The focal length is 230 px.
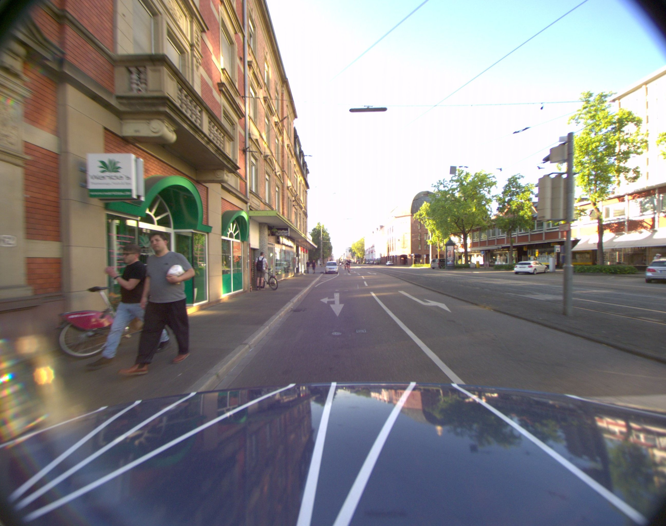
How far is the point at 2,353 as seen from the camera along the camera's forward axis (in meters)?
2.96

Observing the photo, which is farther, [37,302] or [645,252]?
[645,252]

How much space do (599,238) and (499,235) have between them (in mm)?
19389

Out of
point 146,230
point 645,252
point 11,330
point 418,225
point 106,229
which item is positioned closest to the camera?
point 11,330

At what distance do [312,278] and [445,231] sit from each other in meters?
30.3

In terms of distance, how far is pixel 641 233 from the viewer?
2230 cm

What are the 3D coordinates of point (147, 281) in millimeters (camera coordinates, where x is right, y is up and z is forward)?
(-2463, -214, 3086)

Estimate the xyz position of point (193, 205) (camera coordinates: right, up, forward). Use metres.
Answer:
(-3.88, 1.65, 6.43)

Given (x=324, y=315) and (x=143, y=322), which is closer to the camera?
(x=143, y=322)

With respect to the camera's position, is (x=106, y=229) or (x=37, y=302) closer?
(x=37, y=302)

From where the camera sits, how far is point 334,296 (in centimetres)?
1140

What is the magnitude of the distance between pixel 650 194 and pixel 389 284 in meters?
27.0

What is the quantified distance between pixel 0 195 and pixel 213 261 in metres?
5.07

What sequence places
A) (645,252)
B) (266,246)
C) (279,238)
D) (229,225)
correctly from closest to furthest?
1. (229,225)
2. (266,246)
3. (279,238)
4. (645,252)

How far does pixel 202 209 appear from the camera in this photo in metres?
7.43

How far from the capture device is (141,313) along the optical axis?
3158mm

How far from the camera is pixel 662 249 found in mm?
23523

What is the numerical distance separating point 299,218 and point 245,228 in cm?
1748

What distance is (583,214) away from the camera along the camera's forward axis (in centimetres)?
2337

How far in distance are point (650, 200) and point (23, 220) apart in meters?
39.0

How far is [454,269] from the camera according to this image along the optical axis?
130ft

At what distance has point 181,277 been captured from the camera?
326cm

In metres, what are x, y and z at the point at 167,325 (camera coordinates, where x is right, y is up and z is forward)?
(-2.30, -0.82, 3.22)
